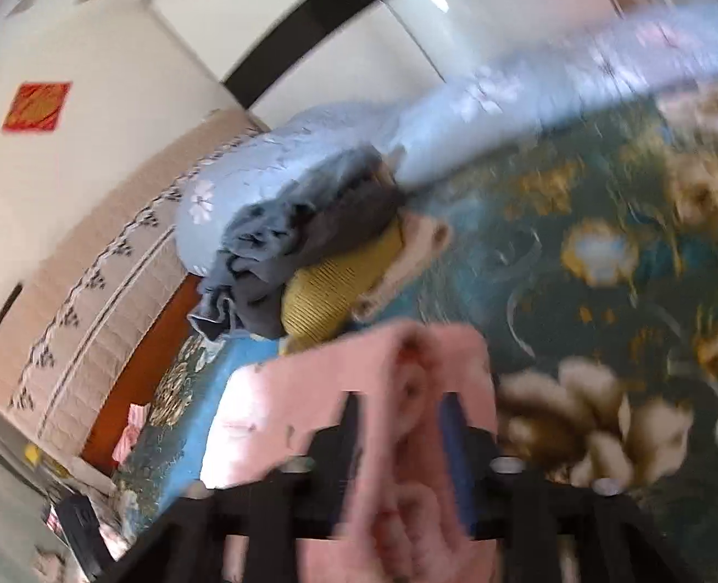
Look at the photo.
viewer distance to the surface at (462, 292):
331 mm
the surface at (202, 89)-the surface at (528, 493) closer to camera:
the surface at (528, 493)
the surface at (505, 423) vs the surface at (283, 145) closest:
the surface at (505, 423)
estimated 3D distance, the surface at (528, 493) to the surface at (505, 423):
162 mm
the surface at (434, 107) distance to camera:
774 mm
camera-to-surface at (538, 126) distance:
443 mm
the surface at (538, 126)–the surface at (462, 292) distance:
345 mm
